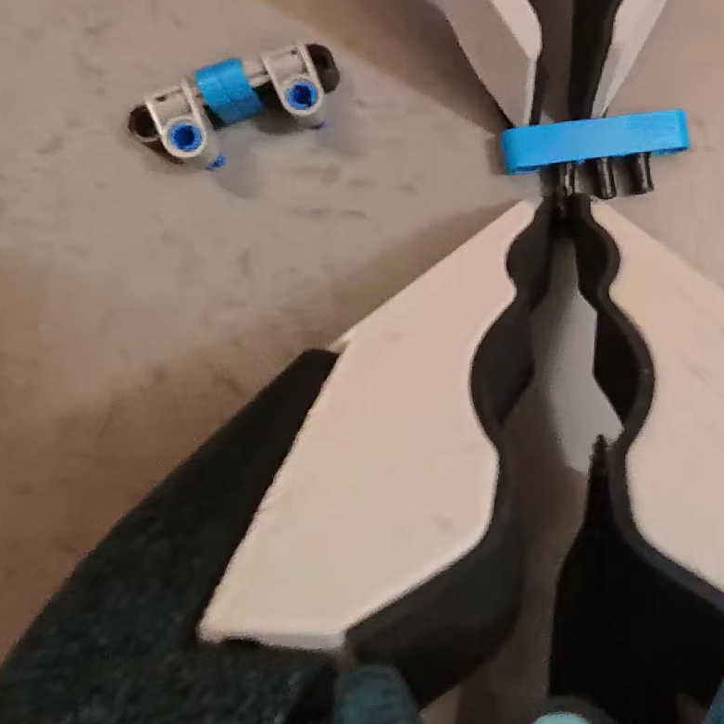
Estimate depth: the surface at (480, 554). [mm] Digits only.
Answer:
72
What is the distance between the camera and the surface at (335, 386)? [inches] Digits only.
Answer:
3.7
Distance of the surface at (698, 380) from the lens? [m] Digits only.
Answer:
0.083
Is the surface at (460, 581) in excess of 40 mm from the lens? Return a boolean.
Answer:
True
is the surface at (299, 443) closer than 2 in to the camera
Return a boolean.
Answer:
False
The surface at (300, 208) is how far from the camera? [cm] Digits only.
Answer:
15.5
